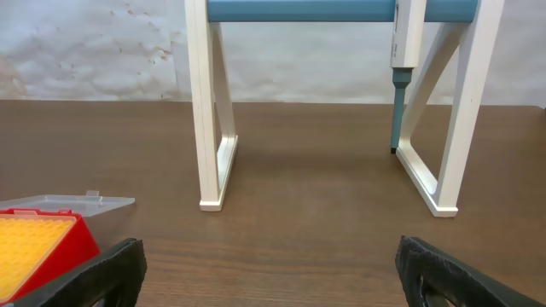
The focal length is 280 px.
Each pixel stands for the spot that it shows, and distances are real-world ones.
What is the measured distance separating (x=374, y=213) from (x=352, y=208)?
0.088 feet

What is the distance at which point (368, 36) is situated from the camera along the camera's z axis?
0.55m

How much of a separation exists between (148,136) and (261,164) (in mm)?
226

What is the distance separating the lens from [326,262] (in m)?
0.29

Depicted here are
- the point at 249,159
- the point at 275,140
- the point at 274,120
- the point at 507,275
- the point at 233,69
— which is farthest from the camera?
the point at 233,69

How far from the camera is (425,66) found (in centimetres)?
36.2

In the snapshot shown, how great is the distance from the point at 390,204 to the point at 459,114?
5.16 inches

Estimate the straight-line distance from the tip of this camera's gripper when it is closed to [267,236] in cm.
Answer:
22.4

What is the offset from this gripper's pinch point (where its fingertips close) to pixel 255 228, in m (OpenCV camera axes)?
(-0.019, 0.054, 0.225)

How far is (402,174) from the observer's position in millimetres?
407

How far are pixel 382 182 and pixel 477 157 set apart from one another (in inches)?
7.14

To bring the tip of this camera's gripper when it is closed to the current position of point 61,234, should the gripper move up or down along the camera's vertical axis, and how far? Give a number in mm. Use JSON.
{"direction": "down", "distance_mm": 38}

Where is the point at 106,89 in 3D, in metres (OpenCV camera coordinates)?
(-0.373, -0.149, 0.628)

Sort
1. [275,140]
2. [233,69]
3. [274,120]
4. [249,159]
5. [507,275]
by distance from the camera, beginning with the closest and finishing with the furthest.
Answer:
[507,275], [249,159], [275,140], [274,120], [233,69]

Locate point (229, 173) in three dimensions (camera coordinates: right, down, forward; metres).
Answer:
(-0.059, 0.026, 0.401)

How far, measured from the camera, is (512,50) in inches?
22.13

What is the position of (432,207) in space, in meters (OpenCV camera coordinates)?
(0.197, 0.064, 0.340)

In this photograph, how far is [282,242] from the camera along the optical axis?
0.31 metres

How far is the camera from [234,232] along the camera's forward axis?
12.60 inches

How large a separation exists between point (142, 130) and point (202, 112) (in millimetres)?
273

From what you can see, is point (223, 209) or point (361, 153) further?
point (361, 153)

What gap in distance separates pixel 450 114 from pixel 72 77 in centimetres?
81.9

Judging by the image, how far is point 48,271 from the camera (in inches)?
8.57

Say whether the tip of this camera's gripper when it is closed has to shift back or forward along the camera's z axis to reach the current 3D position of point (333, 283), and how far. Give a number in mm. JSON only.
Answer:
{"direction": "forward", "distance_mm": 168}

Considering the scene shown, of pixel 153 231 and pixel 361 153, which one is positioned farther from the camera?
pixel 361 153

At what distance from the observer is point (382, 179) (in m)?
0.40

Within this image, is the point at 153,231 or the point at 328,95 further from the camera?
the point at 328,95
